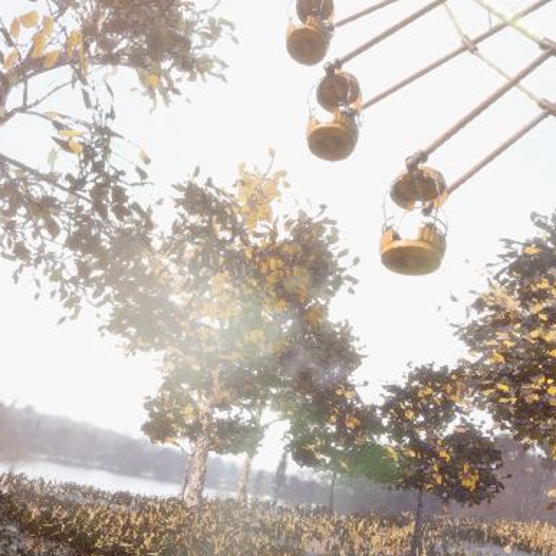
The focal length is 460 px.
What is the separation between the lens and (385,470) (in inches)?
984

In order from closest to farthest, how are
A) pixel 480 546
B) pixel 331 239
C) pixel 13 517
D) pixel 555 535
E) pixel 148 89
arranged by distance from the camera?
pixel 13 517
pixel 148 89
pixel 480 546
pixel 331 239
pixel 555 535

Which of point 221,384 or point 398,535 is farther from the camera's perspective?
point 221,384

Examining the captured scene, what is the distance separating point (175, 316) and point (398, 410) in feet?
56.8

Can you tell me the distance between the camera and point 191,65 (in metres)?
30.6

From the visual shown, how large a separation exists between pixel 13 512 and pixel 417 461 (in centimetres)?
1979

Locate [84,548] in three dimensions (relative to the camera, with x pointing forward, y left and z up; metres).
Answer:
(17.11, 7.31, -10.34)

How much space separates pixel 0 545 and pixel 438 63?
22.4 meters

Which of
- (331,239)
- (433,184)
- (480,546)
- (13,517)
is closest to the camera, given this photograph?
(433,184)

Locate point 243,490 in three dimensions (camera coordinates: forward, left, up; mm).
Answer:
(44331, 3328, -21408)

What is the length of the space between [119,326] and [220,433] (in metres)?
12.4

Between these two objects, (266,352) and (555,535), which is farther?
(555,535)

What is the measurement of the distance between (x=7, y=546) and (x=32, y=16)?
1625 centimetres

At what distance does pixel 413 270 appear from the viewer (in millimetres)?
12512

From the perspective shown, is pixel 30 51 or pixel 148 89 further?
pixel 148 89

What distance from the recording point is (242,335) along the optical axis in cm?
3577

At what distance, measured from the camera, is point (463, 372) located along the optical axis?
65.7 ft

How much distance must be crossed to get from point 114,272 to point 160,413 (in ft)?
47.5

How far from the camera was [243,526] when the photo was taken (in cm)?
3100

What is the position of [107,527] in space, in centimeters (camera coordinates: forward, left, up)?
(2577, 969, -1441)

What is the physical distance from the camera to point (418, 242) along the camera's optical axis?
11.5 meters

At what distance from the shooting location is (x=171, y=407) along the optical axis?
4055 cm

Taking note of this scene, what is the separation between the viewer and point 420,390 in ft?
87.3
